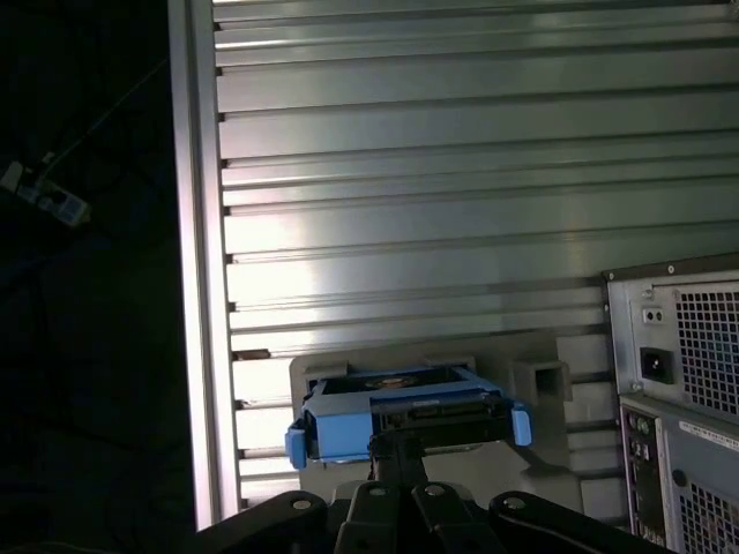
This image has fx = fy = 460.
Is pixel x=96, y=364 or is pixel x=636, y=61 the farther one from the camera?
pixel x=96, y=364
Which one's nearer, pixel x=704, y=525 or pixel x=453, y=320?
pixel x=704, y=525
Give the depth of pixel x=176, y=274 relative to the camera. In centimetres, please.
117 cm
